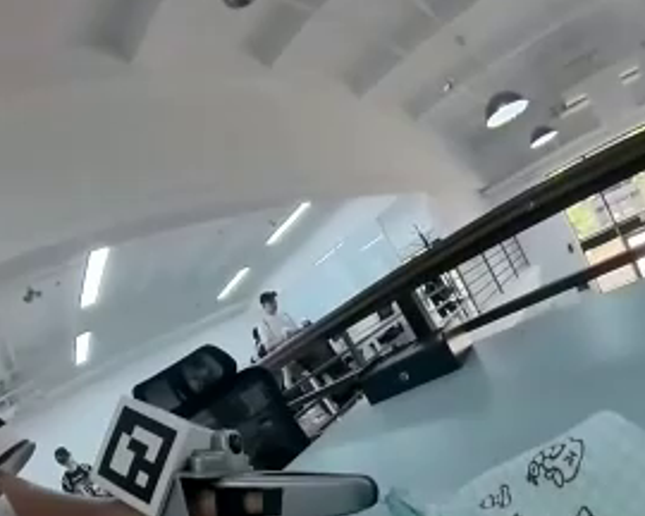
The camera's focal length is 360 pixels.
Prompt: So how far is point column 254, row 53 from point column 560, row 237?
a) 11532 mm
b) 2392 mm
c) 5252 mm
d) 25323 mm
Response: c)

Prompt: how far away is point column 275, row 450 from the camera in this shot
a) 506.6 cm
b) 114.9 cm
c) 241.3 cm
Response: b)

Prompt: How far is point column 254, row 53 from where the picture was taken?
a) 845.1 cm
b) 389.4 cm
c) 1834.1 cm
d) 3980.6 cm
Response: b)

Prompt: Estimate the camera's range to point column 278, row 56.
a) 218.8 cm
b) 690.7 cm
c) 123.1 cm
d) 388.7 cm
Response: d)

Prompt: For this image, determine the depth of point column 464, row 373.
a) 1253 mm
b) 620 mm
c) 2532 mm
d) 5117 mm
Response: b)

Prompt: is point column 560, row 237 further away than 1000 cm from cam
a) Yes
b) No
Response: b)

